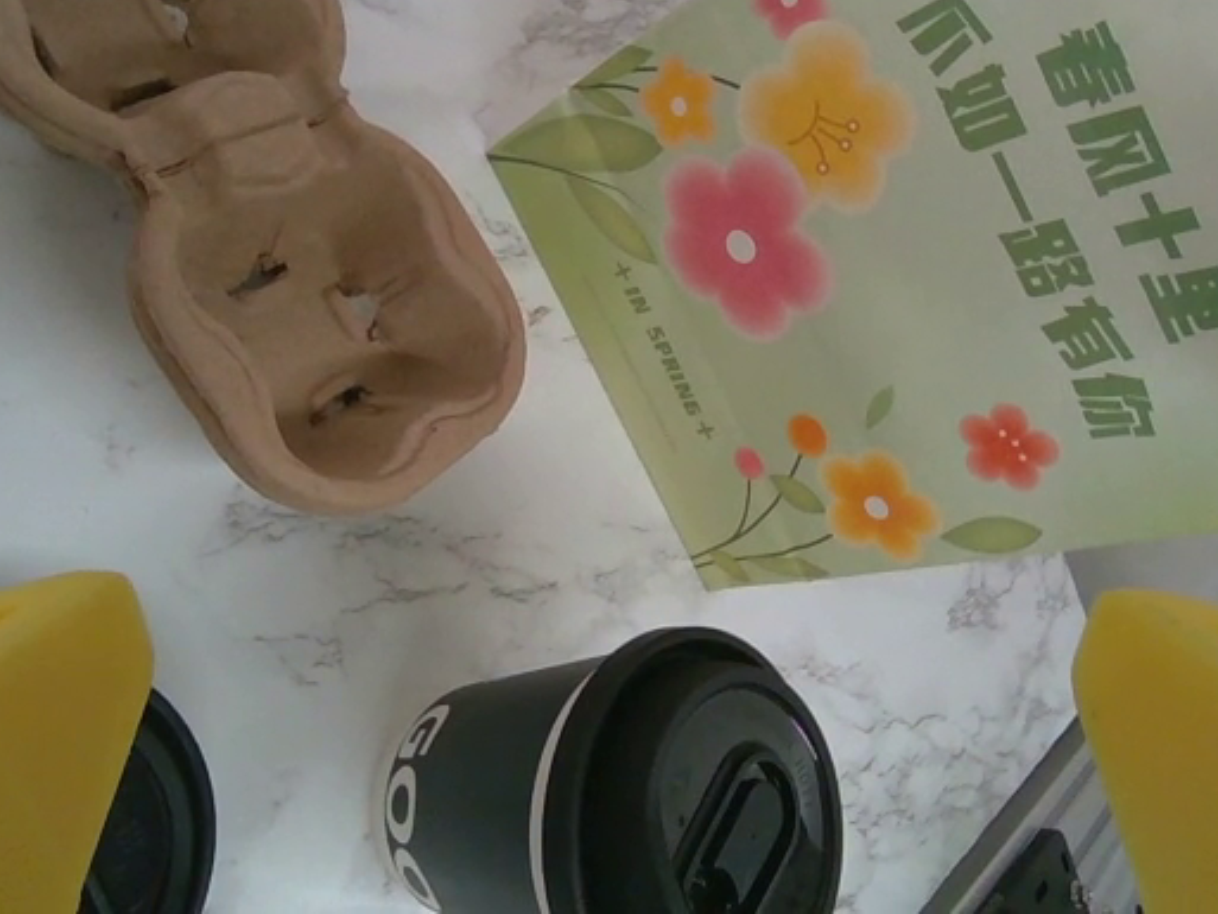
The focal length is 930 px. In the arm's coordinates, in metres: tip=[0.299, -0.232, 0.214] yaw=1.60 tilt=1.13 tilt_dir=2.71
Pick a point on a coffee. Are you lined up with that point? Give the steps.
Coffee: at (644, 801)
Spot straight below the gripper: (71, 700)
Gap right in the picture ~ 0.083 m
Gap up in the picture ~ -0.019 m
Picture right, in the arm's axes = (cos(yaw), sin(yaw)) = (cos(1.60), sin(1.60)) = (-0.029, 1.000)
Picture up, in the arm's axes = (-sin(yaw), cos(yaw)) = (-1.000, -0.029)
Move = gap right * picture right + gap up * picture up = 0.083 * (-0.029, 1.000) + (-0.019) * (-1.000, -0.029) = (0.017, 0.084) m
New position = tip + move = (0.299, -0.232) + (0.017, 0.084) = (0.316, -0.148) m
Distance to move = sqrt(0.017**2 + 0.084**2) = 0.086 m
Lined up (within 0.02 m)? 0.086 >= 0.02, so no
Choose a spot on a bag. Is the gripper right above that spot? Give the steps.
Bag: at (965, 179)
Spot straight below the gripper: (71, 700)
Gap right in the picture ~ 0.152 m
Gap up in the picture ~ 0.138 m
Picture right, in the arm's axes = (cos(yaw), sin(yaw)) = (cos(1.60), sin(1.60)) = (-0.029, 1.000)
Picture up, in the arm's axes = (-sin(yaw), cos(yaw)) = (-1.000, -0.029)
Move = gap right * picture right + gap up * picture up = 0.152 * (-0.029, 1.000) + 0.138 * (-1.000, -0.029) = (-0.142, 0.148) m
New position = tip + move = (0.299, -0.232) + (-0.142, 0.148) = (0.157, -0.084) m
Distance to move = sqrt((-0.142)**2 + 0.148**2) = 0.205 m
Lined up (within 0.02 m)? 0.205 >= 0.02, so no
